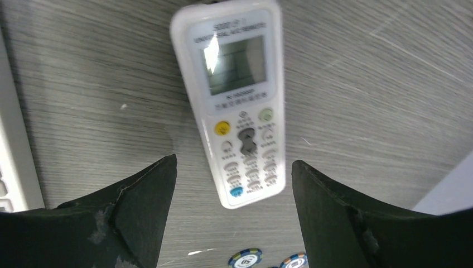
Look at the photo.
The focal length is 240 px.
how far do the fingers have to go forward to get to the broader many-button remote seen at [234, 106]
~1.0 cm
